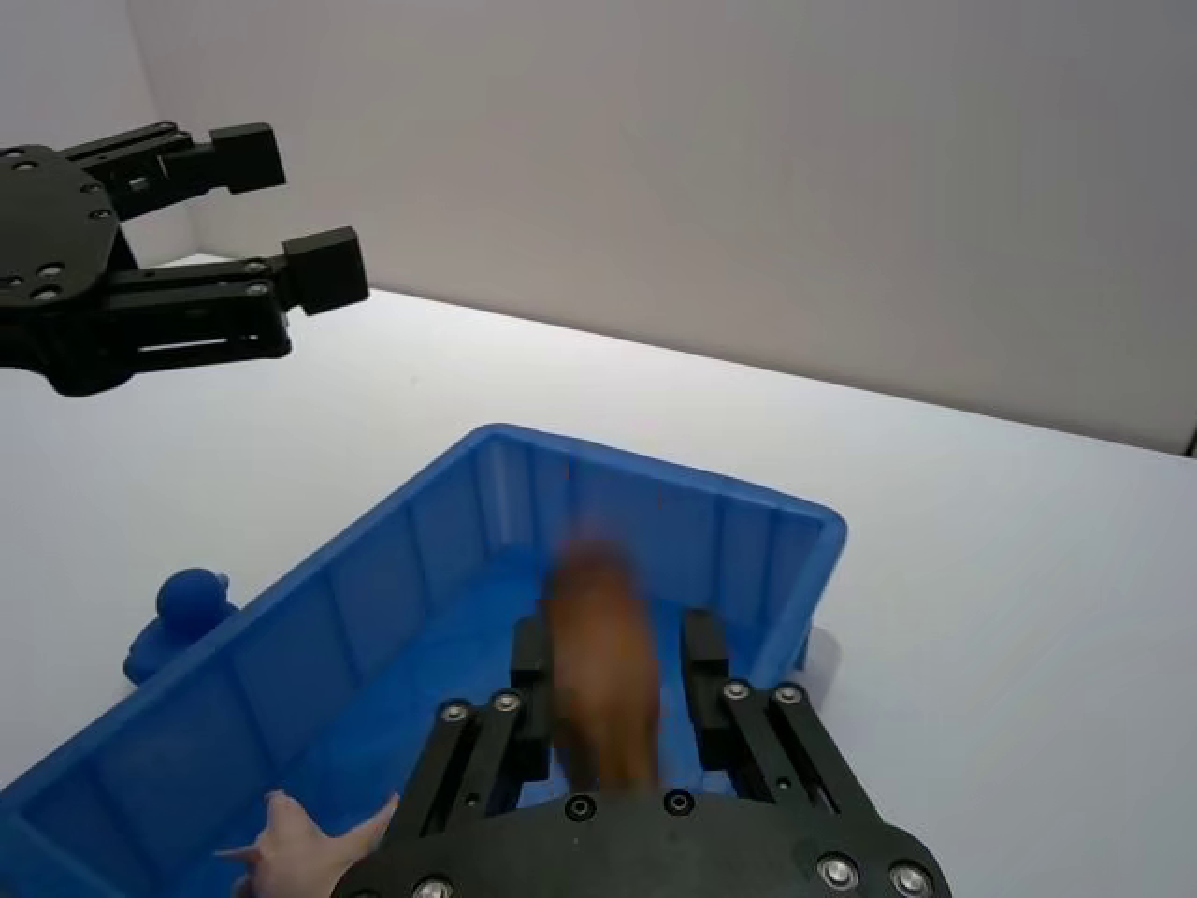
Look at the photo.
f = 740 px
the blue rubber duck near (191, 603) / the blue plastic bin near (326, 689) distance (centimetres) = 7.9
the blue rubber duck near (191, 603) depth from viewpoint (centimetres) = 31.3
